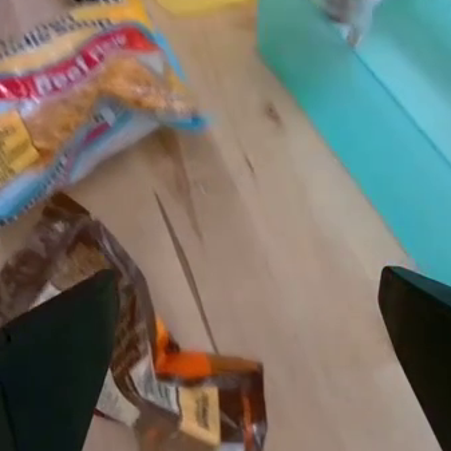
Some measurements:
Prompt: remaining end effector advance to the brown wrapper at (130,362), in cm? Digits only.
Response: 2.8

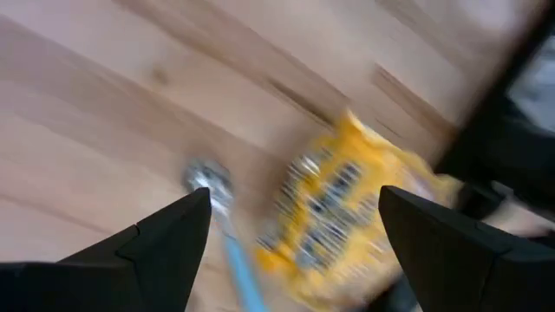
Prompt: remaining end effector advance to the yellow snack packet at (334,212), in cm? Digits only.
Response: 4.7

